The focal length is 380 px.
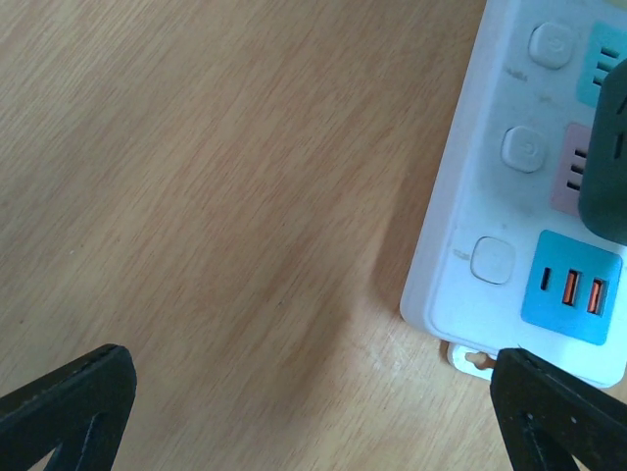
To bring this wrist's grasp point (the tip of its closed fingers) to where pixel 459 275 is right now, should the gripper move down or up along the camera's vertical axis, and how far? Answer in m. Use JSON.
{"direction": "up", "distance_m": 0.019}

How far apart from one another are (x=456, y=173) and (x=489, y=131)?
0.059 ft

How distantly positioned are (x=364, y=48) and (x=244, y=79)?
0.054 metres

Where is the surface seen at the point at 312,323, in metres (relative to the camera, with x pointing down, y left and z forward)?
(0.036, -0.001, 0.154)

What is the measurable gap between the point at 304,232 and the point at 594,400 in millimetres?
109

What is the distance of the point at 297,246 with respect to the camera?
0.156 metres

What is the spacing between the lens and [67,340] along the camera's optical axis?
0.471 feet

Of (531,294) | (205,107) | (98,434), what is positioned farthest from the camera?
(205,107)

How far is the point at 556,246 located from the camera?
13.5 cm

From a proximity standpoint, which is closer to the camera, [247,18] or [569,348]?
[569,348]

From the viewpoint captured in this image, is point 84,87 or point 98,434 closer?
point 98,434

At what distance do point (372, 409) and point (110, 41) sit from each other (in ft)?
0.600

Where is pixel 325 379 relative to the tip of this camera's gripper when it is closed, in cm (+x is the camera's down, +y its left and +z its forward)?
(2.5, -0.6, 5.7)

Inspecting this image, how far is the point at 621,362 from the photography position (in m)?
0.136

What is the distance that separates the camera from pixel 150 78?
0.155 meters

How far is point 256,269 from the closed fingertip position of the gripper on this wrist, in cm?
6.5

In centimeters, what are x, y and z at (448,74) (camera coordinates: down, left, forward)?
(-7.0, -6.1, 16.9)

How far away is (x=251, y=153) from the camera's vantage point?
0.514 ft

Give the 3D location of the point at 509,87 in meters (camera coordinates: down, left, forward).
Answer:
(-0.053, -0.073, 0.139)

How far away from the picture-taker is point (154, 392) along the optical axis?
145 millimetres

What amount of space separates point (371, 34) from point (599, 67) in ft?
0.294

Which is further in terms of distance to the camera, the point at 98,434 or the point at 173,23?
the point at 173,23

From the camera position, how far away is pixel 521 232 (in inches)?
5.30

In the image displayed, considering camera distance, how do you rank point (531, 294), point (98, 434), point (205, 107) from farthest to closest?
point (205, 107) → point (531, 294) → point (98, 434)

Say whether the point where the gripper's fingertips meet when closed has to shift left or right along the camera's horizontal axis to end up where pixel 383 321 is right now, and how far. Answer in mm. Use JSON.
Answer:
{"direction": "right", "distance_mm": 29}

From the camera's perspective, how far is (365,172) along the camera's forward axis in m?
0.161
